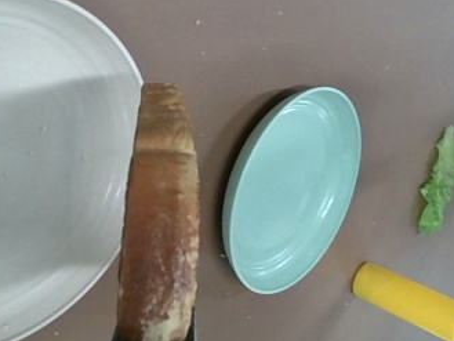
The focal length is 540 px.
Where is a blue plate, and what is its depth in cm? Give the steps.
Location: (293, 178)
Endpoints: (252, 289), (328, 89)
Span in the image = sqrt((328 - 252)^2 + (289 - 89)^2) = 214 px
True span: about 20.1 cm
Depth = focal length * true span / span in the image = 540 * 20.1 / 214 = 50.7 cm
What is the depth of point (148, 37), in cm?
36.0
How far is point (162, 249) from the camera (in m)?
0.122
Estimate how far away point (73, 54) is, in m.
0.311
